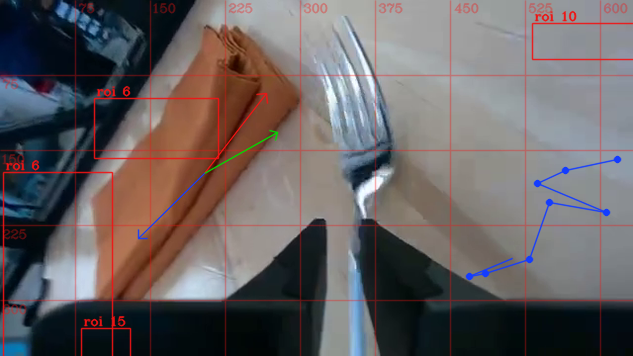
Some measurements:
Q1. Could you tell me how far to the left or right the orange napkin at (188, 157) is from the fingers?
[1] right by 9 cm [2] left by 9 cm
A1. 2

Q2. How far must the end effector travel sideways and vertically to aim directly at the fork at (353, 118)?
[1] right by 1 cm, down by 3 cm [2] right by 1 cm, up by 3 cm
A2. 2

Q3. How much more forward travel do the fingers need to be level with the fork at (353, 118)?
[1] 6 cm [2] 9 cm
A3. 1

